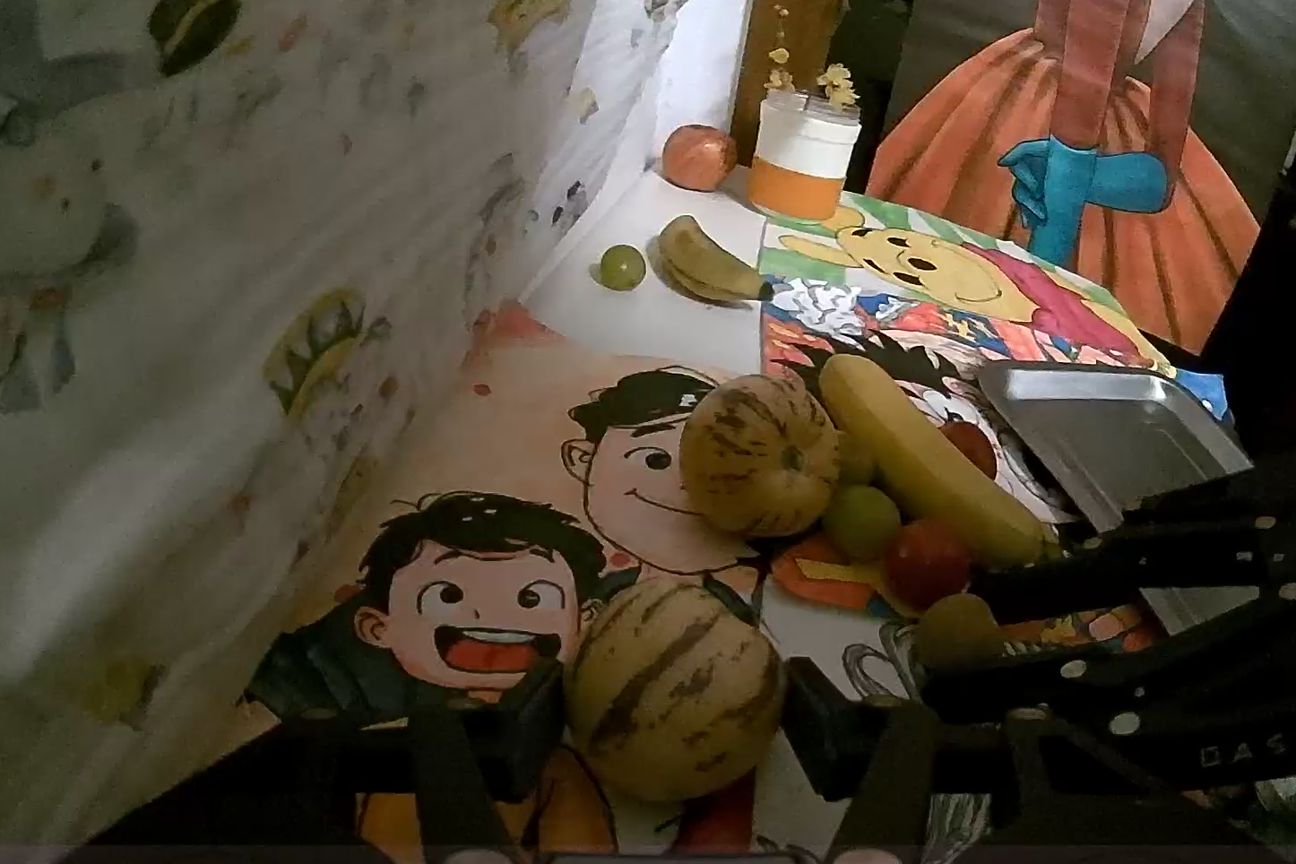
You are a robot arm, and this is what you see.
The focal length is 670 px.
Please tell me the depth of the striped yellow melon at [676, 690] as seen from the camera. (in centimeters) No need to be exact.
Estimated at 12 centimeters.
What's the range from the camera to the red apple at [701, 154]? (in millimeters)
About 491 millimeters from the camera.
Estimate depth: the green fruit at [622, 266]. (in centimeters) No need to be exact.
35 centimeters.
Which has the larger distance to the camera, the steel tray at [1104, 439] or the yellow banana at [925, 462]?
That's the steel tray.
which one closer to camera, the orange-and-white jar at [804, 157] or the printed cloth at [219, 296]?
The printed cloth is closer.
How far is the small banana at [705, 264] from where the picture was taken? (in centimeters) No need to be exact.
Depth: 35 centimeters.
